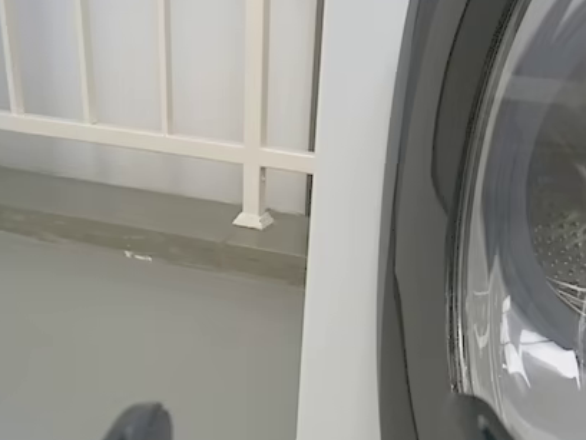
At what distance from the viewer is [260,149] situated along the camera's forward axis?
49.13 inches

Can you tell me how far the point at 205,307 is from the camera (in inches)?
47.27

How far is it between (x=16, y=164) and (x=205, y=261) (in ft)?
1.707

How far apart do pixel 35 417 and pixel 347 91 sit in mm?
642

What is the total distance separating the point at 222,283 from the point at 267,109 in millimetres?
315

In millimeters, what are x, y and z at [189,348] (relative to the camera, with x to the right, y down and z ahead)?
(-156, 195, 1078)

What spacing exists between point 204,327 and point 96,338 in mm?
164

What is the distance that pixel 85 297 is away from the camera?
1223 millimetres

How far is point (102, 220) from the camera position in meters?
1.372

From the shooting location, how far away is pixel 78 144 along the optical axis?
1508mm

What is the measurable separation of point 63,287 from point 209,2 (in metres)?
0.546

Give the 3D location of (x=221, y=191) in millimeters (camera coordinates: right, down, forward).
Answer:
(-141, -54, 1434)

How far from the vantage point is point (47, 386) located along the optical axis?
38.29 inches

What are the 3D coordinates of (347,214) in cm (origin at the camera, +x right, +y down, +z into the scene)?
(3.9, -0.4, 52.2)

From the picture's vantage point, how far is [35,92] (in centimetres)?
141.8

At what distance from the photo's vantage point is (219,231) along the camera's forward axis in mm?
1330

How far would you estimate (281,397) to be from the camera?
96.0 centimetres
